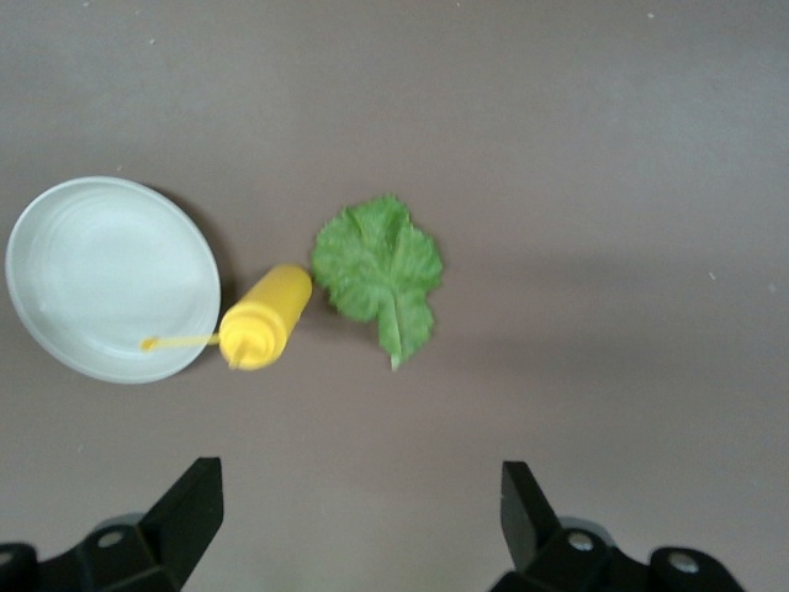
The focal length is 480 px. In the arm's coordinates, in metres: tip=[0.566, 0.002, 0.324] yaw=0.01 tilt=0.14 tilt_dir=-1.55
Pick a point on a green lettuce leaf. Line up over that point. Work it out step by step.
Green lettuce leaf: at (376, 264)
Going straight down, the gripper lands at: (382, 280)
Error right in the picture: about -0.005 m
Error up in the picture: about 0.015 m
Picture right, in the arm's axes = (cos(yaw), sin(yaw)) = (cos(0.01), sin(0.01)) = (1.000, 0.010)
Picture up, in the arm's axes = (-sin(yaw), cos(yaw)) = (-0.010, 1.000)
Move = error right * picture right + error up * picture up = -0.005 * (1.000, 0.010) + 0.015 * (-0.010, 1.000) = (-0.005, 0.015) m
Goal = tip + move = (0.566, 0.002) + (-0.005, 0.015) = (0.561, 0.017) m
Length of the move = sqrt((-0.005)^2 + 0.015^2) = 0.016 m
Lined up before the move (within 0.02 m)? 0.016 < 0.02, so yes
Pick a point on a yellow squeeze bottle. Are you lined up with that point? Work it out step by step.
Yellow squeeze bottle: at (255, 327)
Going straight down, the gripper lands at: (382, 280)
Error right in the picture: about -0.084 m
Error up in the picture: about -0.002 m
Picture right, in the arm's axes = (cos(yaw), sin(yaw)) = (cos(0.01), sin(0.01)) = (1.000, 0.010)
Picture up, in the arm's axes = (-sin(yaw), cos(yaw)) = (-0.010, 1.000)
Move = error right * picture right + error up * picture up = -0.084 * (1.000, 0.010) + (-0.002) * (-0.010, 1.000) = (-0.084, -0.003) m
Goal = tip + move = (0.566, 0.002) + (-0.084, -0.003) = (0.482, -0.001) m
Length of the move = sqrt((-0.084)^2 + (-0.003)^2) = 0.084 m
Lined up (within 0.02 m)? 0.084 >= 0.02, so no
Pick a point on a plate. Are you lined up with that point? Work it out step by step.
Plate: at (111, 268)
Going straight down, the gripper lands at: (382, 280)
Error right in the picture: about -0.264 m
Error up in the picture: about 0.013 m
Picture right, in the arm's axes = (cos(yaw), sin(yaw)) = (cos(0.01), sin(0.01)) = (1.000, 0.010)
Picture up, in the arm's axes = (-sin(yaw), cos(yaw)) = (-0.010, 1.000)
Move = error right * picture right + error up * picture up = -0.264 * (1.000, 0.010) + 0.013 * (-0.010, 1.000) = (-0.264, 0.010) m
Goal = tip + move = (0.566, 0.002) + (-0.264, 0.010) = (0.302, 0.012) m
Length of the move = sqrt((-0.264)^2 + 0.010^2) = 0.264 m
Lined up (within 0.02 m)? 0.264 >= 0.02, so no
